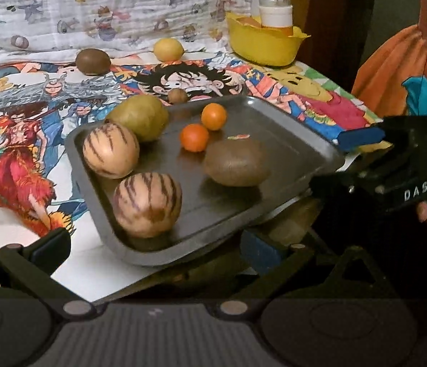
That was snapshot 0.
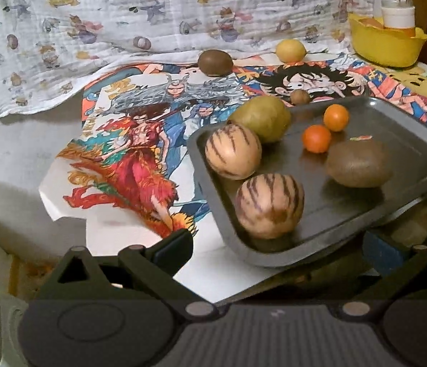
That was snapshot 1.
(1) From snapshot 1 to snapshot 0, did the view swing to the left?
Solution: No
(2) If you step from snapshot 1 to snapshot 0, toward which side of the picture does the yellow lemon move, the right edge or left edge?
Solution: Left edge
